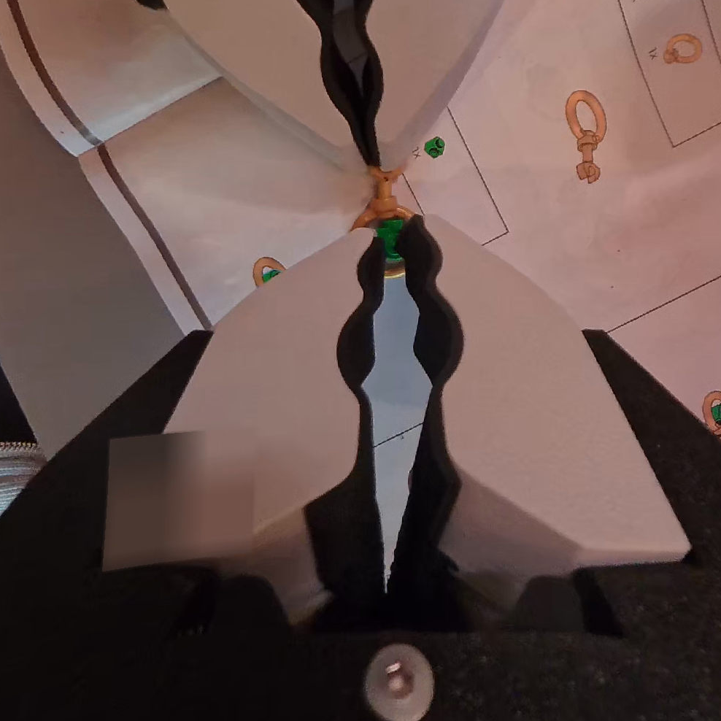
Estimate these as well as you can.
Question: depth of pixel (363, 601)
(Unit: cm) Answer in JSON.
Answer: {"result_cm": 17.3}

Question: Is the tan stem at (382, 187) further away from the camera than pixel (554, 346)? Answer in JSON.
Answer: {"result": true}

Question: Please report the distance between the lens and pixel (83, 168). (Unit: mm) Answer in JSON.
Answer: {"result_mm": 147}

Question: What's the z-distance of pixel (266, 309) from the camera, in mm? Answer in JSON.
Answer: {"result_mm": 100}

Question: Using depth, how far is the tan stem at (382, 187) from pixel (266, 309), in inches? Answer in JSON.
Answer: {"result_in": 2.2}

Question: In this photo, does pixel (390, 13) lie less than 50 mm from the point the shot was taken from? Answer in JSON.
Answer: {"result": false}

